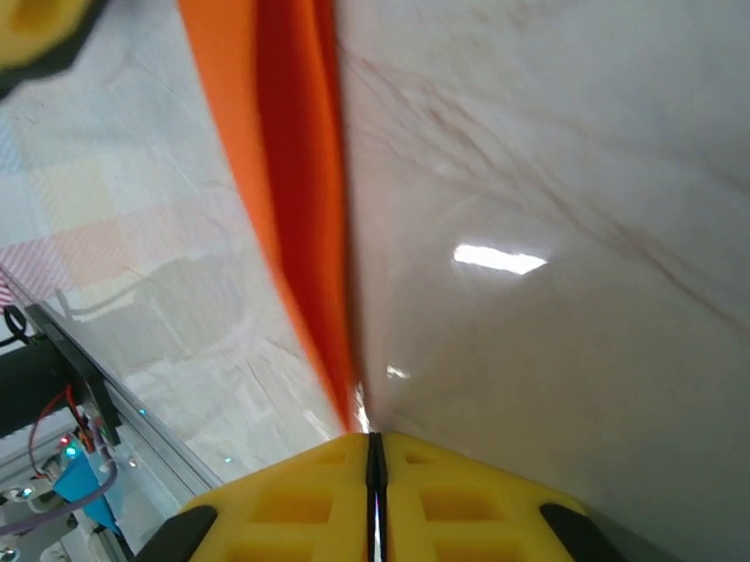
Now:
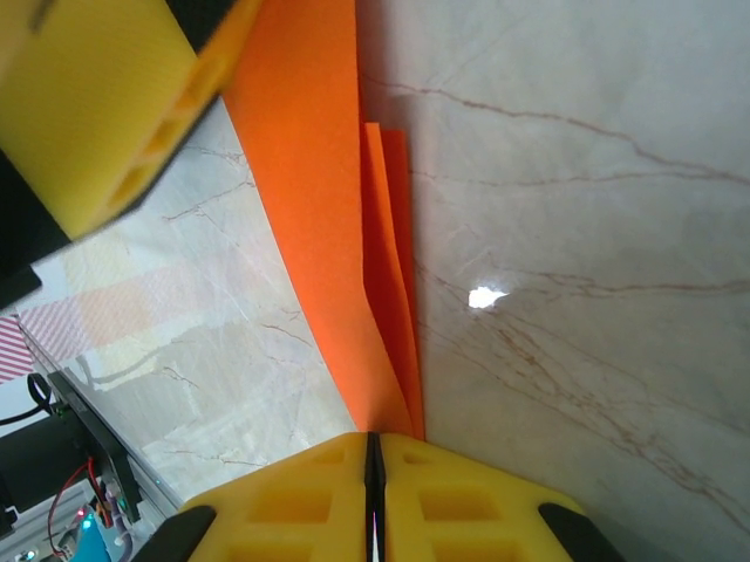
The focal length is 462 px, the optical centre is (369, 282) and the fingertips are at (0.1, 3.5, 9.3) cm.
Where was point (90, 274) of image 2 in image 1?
[62, 207]
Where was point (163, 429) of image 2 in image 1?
[144, 359]
